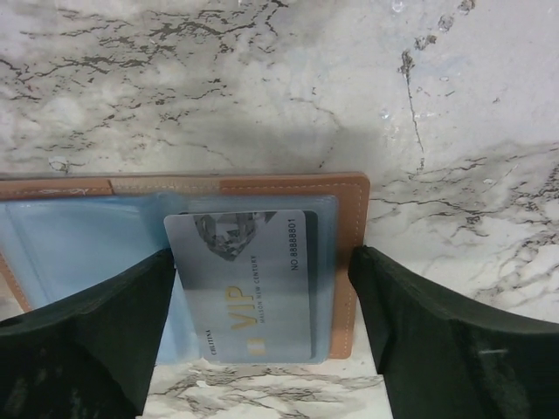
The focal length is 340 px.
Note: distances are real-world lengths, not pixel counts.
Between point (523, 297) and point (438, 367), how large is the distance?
0.12 metres

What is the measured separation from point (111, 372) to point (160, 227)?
6.1cm

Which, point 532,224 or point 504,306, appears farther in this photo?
point 504,306

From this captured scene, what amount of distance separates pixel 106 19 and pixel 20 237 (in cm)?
10.0

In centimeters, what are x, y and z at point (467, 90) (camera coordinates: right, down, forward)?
(6.4, -4.2, 11.8)

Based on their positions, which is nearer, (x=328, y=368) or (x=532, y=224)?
(x=532, y=224)

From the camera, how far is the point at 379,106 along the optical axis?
0.397 feet

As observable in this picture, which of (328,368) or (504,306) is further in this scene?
(328,368)

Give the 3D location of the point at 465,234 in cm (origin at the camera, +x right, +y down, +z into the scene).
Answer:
(8.0, 1.0, 14.8)

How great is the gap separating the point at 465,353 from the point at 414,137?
83 millimetres

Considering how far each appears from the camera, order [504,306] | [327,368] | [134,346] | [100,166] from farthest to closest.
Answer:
[327,368] → [504,306] → [100,166] → [134,346]

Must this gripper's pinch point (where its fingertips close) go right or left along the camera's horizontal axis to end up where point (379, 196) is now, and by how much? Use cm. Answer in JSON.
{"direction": "right", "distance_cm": 4.5}

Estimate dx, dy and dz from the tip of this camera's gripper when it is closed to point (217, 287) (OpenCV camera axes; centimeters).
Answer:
(-2.3, 1.4, 0.1)

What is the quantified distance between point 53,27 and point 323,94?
9.1cm

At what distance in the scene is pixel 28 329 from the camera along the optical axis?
2.64 inches

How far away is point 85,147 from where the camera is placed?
0.425 feet

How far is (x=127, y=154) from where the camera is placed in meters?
0.13

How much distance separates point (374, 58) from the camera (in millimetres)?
113

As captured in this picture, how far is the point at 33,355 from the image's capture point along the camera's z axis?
0.07 m

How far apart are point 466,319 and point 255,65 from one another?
0.10 metres

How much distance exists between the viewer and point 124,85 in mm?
118

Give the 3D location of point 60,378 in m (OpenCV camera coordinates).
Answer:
(-0.048, 0.036, 0.072)

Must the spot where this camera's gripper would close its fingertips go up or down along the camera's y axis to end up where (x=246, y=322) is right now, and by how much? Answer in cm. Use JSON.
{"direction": "down", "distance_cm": 3.3}

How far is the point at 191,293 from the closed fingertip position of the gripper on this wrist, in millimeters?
39

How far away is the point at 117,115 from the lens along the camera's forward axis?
0.12m

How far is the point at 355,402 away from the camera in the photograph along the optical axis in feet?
0.70

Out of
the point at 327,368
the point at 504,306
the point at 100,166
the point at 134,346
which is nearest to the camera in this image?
the point at 134,346
